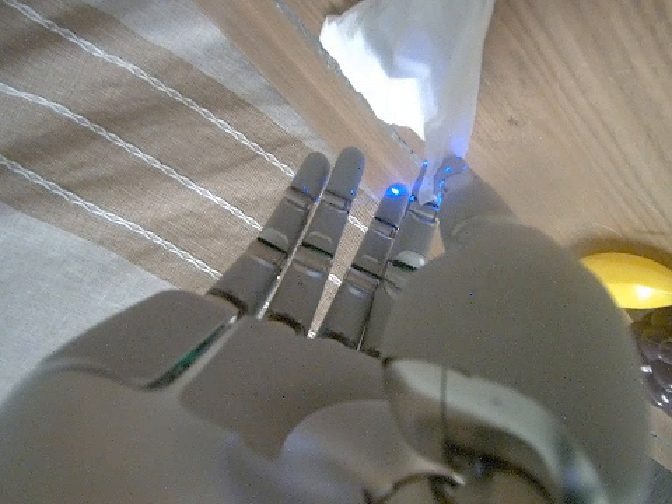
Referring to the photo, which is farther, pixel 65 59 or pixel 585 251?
pixel 65 59

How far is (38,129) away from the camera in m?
0.521

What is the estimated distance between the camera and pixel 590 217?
7.70 inches

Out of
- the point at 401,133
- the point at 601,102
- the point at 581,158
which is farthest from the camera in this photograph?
the point at 401,133

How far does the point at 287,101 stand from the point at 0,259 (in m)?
0.502

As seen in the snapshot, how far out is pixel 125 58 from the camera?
0.516 meters

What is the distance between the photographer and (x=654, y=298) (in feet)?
0.604

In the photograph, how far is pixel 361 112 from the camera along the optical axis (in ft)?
1.151

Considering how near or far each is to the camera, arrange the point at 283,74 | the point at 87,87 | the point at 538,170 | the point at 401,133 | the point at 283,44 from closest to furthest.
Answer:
the point at 538,170 → the point at 401,133 → the point at 283,44 → the point at 283,74 → the point at 87,87

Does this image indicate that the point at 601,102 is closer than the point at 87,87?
Yes

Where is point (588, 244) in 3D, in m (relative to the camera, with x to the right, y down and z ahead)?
(0.185, -0.005, 0.216)

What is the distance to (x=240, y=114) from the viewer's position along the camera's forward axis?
0.548 metres

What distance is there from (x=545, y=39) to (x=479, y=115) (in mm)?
69

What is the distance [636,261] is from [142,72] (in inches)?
25.86

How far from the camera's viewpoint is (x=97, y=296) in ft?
1.806

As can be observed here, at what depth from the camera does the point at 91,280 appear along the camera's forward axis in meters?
0.547

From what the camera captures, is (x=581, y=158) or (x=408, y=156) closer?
(x=581, y=158)

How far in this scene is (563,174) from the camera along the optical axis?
0.185m

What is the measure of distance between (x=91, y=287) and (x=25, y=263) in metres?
0.094

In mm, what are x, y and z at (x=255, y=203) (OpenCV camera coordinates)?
(-139, -78, 569)

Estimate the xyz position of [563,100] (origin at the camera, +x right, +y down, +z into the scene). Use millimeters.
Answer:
(112, -69, 148)

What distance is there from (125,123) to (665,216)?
650 millimetres

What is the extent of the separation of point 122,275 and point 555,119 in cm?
62.1
